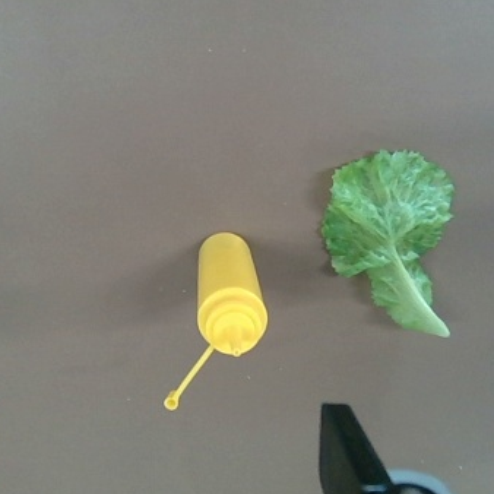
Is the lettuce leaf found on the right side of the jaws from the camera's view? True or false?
True.
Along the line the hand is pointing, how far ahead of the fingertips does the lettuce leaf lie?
Roughly 32.6 centimeters ahead of the tips.
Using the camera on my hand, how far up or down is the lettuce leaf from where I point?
0.4 centimeters up.
